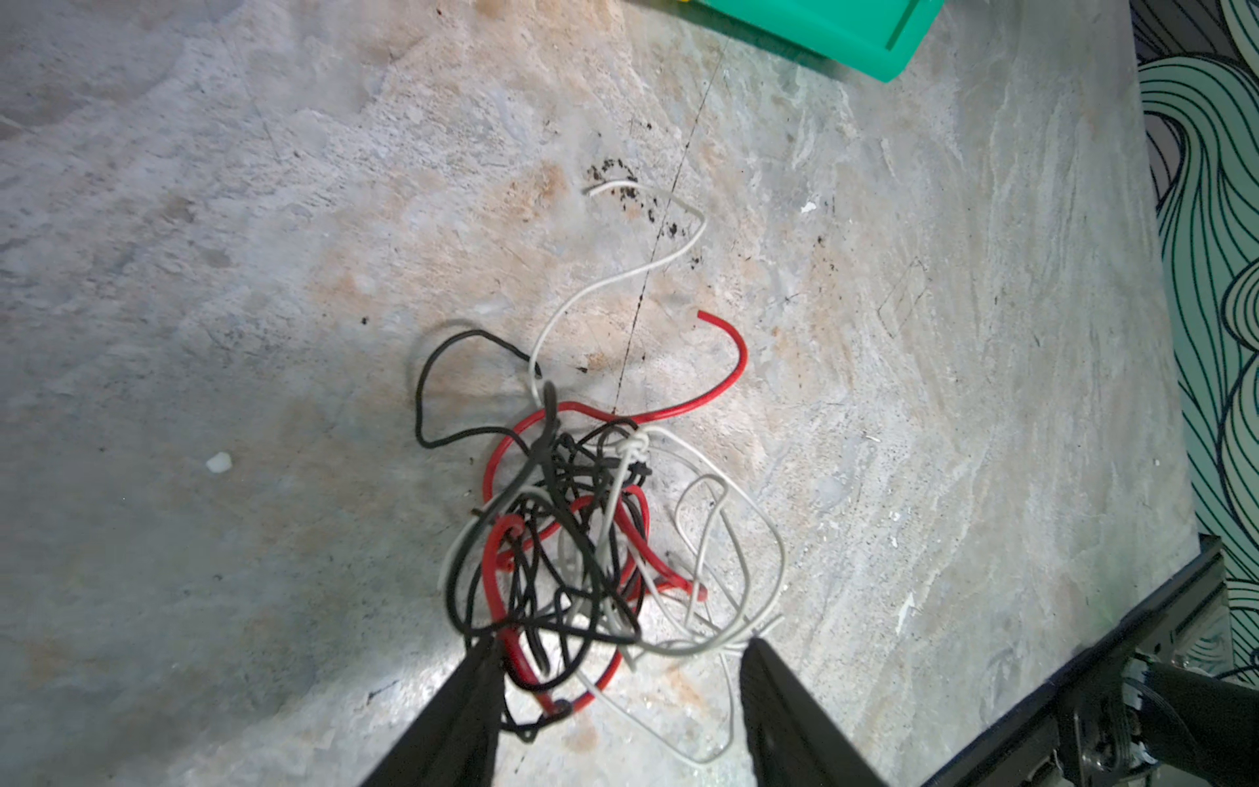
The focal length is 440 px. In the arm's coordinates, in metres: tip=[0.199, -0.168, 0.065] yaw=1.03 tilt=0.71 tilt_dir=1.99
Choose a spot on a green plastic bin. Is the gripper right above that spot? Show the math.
Green plastic bin: at (867, 34)
Going straight down, the gripper lands at: (543, 592)
Error right in the picture ≈ 0.137 m
Error up in the picture ≈ 0.212 m
Picture right, in the arm's axes = (cos(yaw), sin(yaw)) = (cos(1.03), sin(1.03)) = (0.515, 0.857)
Picture up, in the arm's axes = (-sin(yaw), cos(yaw)) = (-0.857, 0.515)
Move = error right × picture right + error up × picture up = 0.137 × (0.515, 0.857) + 0.212 × (-0.857, 0.515) = (-0.111, 0.227) m
Target = tip + move = (0.199, -0.168) + (-0.111, 0.227) = (0.088, 0.059) m
Distance to move = √((-0.111)² + 0.227²) = 0.253 m
Lined up (within 0.02 m)? 0.253 ≥ 0.02, so no
